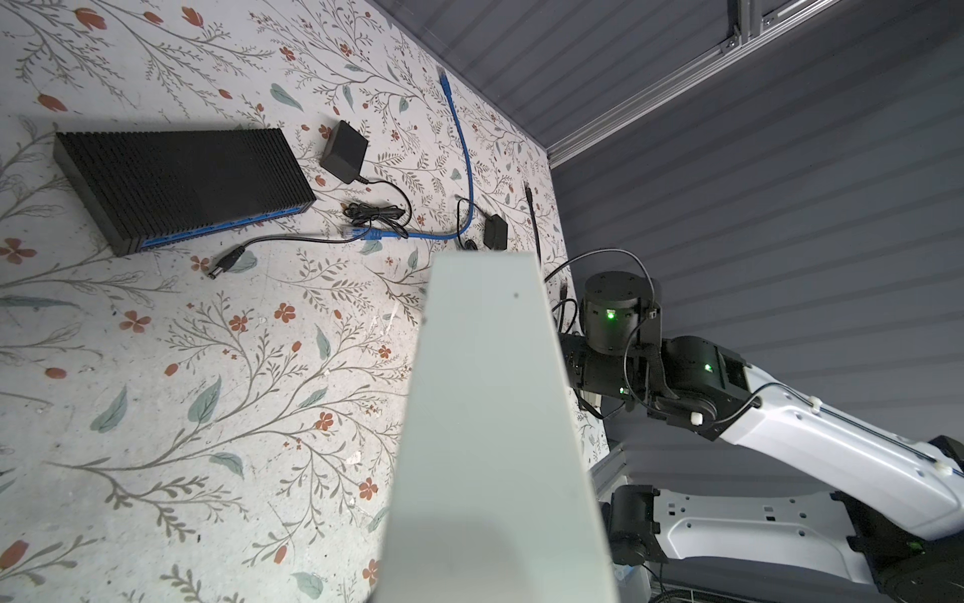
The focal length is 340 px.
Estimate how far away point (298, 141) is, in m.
0.35
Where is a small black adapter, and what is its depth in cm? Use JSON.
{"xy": [346, 147], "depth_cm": 36.2}
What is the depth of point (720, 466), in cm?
68.8
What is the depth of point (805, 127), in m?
0.64
